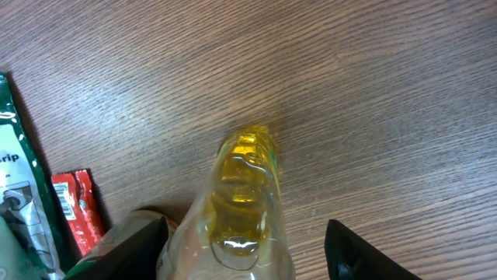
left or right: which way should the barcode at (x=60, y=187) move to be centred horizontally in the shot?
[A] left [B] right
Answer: B
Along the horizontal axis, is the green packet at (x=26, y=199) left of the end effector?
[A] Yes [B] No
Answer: A
